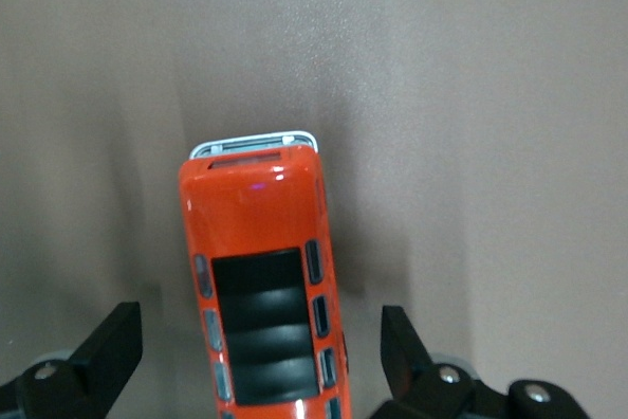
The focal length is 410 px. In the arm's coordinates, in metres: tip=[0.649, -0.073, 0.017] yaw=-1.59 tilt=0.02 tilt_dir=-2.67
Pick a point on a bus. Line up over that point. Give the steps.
Bus: at (263, 280)
Where the gripper would land: (265, 315)
Offset right in the image ~ 0.001 m
Offset up in the image ~ 0.028 m
Image right, in the arm's axes = (cos(yaw), sin(yaw)) = (cos(-1.59), sin(-1.59)) = (-0.019, -1.000)
Image up, in the arm's axes = (-sin(yaw), cos(yaw)) = (1.000, -0.019)
Move = offset right * image right + offset up * image up = 0.001 * (-0.019, -1.000) + 0.028 * (1.000, -0.019) = (0.028, -0.002) m
Goal = tip + move = (0.649, -0.073) + (0.028, -0.002) = (0.677, -0.075) m
Distance to move = sqrt(0.028**2 + (-0.002)**2) = 0.028 m
Lined up before the move (within 0.02 m)? 0.028 >= 0.02, so no
